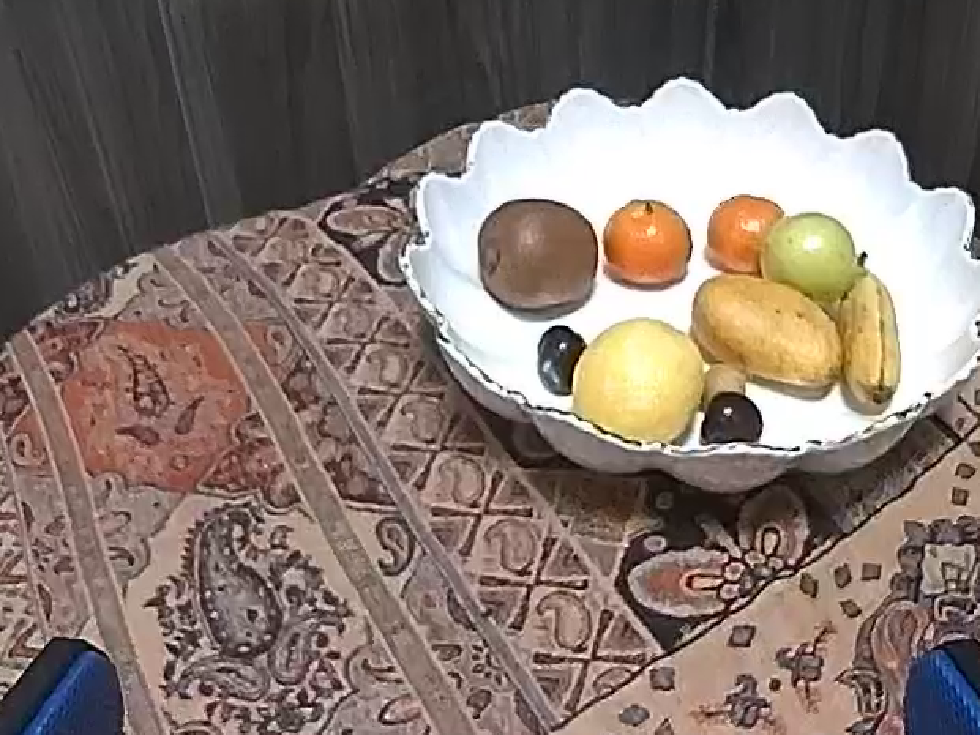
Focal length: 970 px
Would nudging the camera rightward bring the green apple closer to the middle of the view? Yes
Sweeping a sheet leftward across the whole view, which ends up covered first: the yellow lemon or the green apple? The green apple
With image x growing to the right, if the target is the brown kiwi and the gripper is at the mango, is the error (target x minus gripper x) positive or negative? Negative
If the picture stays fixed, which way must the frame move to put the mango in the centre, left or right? Right
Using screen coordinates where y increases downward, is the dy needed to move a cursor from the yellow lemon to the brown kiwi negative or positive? Negative
